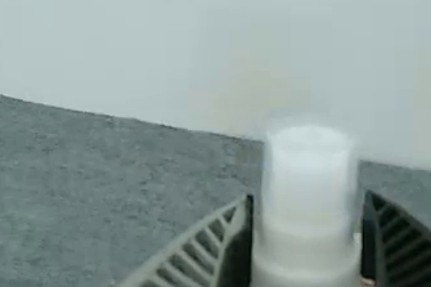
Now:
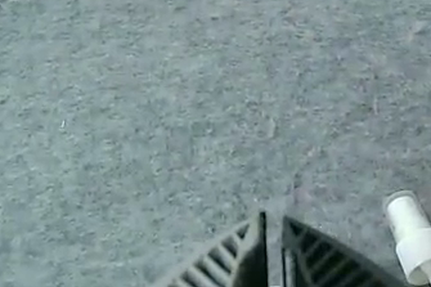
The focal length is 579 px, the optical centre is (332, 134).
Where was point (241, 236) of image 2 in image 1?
on the gripper
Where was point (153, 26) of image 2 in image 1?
[13, 161]
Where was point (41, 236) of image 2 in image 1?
out of view
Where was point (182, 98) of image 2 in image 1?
[19, 246]
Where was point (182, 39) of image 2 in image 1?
[37, 183]
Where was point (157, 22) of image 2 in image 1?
[18, 158]
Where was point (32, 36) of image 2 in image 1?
out of view
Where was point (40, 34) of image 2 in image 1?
out of view
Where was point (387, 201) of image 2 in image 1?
out of view
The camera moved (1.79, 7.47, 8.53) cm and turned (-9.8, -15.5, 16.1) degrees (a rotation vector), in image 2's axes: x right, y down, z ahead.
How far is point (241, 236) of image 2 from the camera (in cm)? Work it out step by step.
Same point in image 1: it moves with the camera, so can't triangulate
Depth ≈ 12.3 cm
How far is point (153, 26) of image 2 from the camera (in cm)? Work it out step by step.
Same point in image 1: (13, 161)
Lens distortion: small
With the camera's turn undone = (13, 161) rotated by (9.8, 15.5, -16.1) degrees = (198, 123)
Parallax in y = 123 − 26 = 97 px
Pixels from centre = 123 − 134 = -11 px
Depth = (focal length × move down − pixels from centre × move ahead) / parallax = (579 × 7.47 − (-11) × 8.53) / 97 = (4325.13 − (-93.83)) / 97 = 4418.96 / 97 = 45.6 cm
